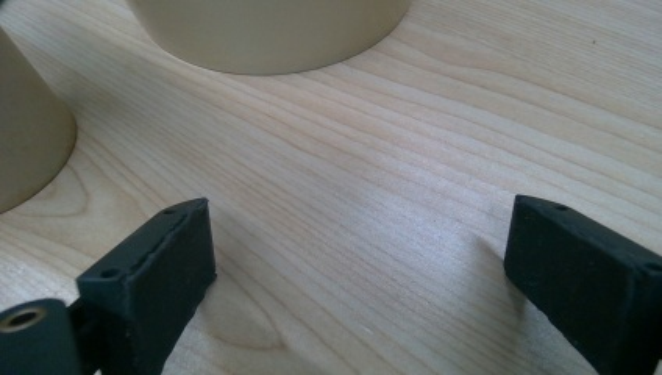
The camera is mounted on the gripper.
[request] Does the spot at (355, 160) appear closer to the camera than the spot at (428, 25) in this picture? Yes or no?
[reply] Yes.
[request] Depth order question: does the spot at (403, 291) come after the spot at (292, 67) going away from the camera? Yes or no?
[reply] No.
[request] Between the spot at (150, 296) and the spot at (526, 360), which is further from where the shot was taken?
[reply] spot at (526, 360)
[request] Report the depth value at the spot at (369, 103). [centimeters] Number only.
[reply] 12.9
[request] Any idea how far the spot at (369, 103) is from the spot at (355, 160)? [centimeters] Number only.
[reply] 2.6
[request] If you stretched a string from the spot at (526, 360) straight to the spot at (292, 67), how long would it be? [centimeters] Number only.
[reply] 12.2
